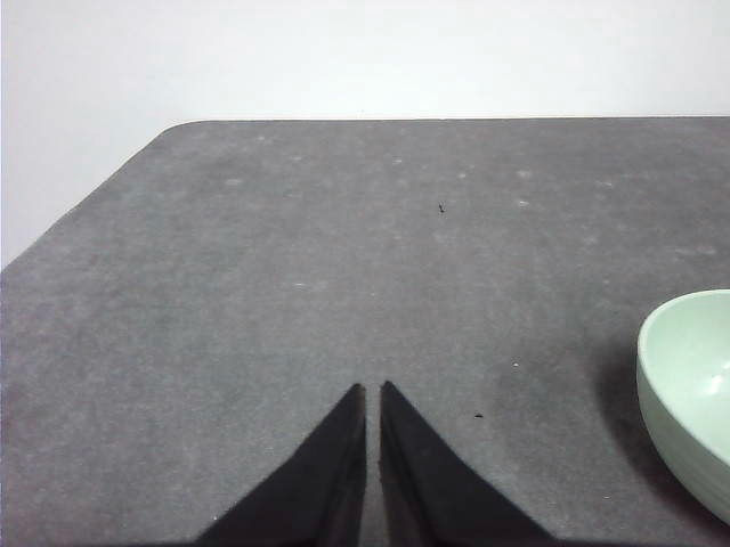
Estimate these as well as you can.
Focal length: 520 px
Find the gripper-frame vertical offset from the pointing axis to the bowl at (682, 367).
down 2.7 inches
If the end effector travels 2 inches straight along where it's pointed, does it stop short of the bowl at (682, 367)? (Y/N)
Y
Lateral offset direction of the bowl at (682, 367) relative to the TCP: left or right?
right
